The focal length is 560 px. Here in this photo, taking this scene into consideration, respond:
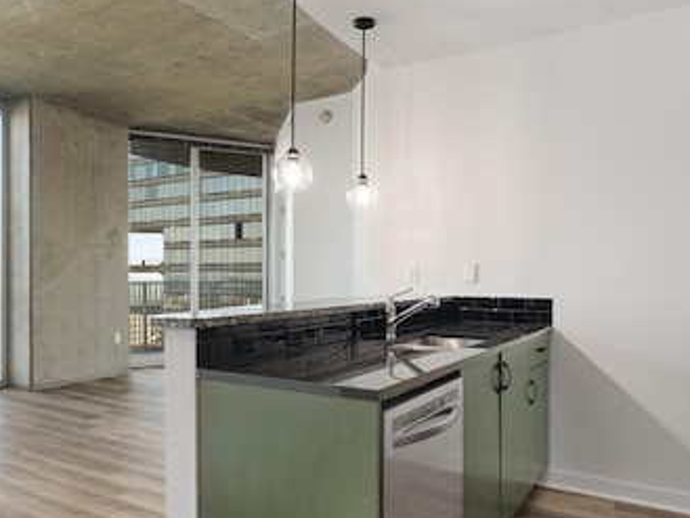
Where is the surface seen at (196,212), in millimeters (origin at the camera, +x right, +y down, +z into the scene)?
(-1943, -589, 7287)

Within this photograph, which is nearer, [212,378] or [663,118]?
[212,378]

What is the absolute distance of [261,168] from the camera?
7903 mm

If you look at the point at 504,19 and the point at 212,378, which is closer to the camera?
the point at 212,378

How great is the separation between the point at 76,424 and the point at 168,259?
3080 mm

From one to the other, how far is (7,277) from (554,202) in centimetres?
539

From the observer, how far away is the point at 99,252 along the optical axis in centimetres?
635

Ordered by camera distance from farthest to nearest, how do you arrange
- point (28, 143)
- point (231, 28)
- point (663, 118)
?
point (28, 143) > point (231, 28) > point (663, 118)

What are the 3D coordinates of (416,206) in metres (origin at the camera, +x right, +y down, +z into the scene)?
(0.48, -0.35, 3.87)

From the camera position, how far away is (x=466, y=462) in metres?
2.10

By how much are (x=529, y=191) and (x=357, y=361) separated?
6.52 ft

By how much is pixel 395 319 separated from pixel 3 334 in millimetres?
4849

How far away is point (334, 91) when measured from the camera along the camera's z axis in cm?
532

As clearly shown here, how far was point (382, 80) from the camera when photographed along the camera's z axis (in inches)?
160

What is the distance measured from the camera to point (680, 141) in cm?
310

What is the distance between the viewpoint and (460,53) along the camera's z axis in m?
3.74

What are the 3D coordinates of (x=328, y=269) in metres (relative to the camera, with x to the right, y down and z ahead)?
(-0.16, 0.10, 5.14)

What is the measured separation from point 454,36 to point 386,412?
2.72m

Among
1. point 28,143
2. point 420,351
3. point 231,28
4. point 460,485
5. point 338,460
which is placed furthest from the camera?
point 28,143

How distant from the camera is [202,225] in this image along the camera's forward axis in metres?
7.33

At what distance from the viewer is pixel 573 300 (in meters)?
3.36

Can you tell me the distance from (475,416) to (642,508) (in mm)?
1545

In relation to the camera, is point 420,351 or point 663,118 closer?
point 420,351
